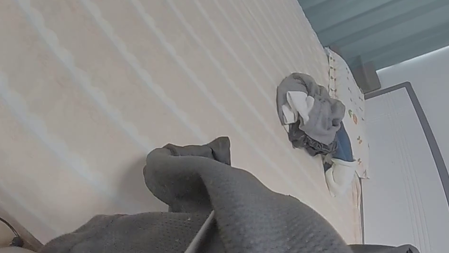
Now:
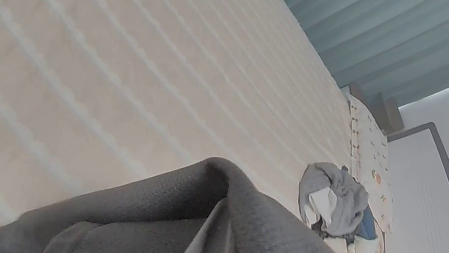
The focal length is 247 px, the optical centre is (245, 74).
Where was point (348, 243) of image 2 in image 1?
[326, 167]
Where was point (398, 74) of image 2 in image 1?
[377, 36]
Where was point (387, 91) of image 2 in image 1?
[366, 54]
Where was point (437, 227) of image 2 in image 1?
[413, 173]
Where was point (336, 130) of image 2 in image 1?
[315, 68]
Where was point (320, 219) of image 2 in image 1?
[298, 117]
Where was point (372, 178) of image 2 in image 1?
[348, 117]
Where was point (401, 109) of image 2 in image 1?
[379, 72]
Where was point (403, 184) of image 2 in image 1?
[379, 135]
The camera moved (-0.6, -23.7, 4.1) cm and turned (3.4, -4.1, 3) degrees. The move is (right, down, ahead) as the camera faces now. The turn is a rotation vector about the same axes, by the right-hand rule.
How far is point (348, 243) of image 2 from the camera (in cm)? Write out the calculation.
Match in image 1: (326, 167)
Lens distortion: too large to triangulate
Estimated depth ≈ 73.7 cm
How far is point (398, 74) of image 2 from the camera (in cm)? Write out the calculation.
Match in image 1: (377, 36)
Lens distortion: too large to triangulate
Estimated depth ≈ 163.5 cm
